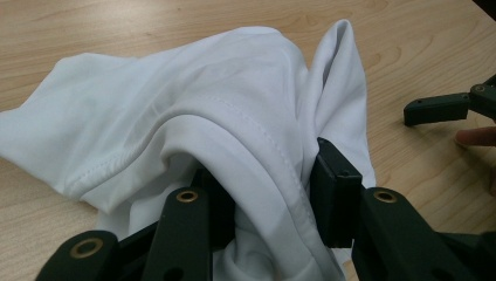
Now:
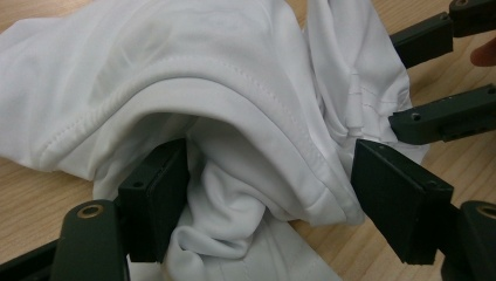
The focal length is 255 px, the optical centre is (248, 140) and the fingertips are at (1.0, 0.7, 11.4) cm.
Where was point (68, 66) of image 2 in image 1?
[119, 113]
